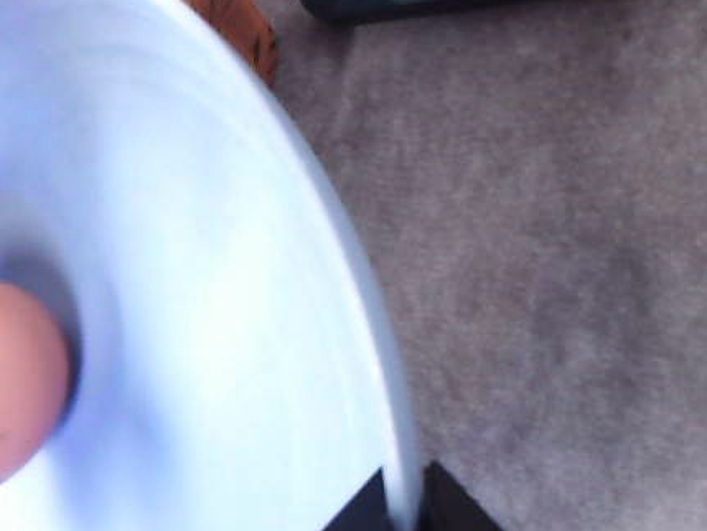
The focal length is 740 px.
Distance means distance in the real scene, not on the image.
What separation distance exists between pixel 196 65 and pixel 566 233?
0.377 ft

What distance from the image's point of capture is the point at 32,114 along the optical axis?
17.8 centimetres

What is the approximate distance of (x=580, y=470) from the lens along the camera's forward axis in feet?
0.637

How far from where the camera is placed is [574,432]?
0.197 m

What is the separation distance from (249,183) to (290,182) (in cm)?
4.7

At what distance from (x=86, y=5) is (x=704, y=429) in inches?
6.44

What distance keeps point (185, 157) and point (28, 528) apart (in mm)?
118

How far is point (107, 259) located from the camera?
0.596 ft

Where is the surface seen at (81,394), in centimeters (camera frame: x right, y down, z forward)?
(-7.0, 3.3, 19.6)

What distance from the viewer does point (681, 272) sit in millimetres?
184

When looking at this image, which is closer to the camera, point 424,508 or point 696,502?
point 424,508

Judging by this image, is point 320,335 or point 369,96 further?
point 369,96

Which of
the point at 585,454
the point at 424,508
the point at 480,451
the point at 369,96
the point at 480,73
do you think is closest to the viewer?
the point at 424,508

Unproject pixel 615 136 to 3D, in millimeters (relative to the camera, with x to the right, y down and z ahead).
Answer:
(72, -36, 203)

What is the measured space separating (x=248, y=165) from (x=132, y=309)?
2.25 inches

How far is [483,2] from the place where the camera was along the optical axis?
24.0 centimetres

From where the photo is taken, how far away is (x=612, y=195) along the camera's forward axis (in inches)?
7.92

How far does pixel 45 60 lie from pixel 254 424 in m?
0.089

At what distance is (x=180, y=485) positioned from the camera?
0.173 m

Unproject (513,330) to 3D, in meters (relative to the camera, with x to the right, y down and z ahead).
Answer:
(0.047, 0.019, 0.216)

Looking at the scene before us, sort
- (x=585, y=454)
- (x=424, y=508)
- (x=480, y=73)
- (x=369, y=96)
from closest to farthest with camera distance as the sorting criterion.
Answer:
1. (x=424, y=508)
2. (x=585, y=454)
3. (x=480, y=73)
4. (x=369, y=96)

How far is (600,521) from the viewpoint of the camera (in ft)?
0.617

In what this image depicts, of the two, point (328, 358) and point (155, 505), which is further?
point (155, 505)
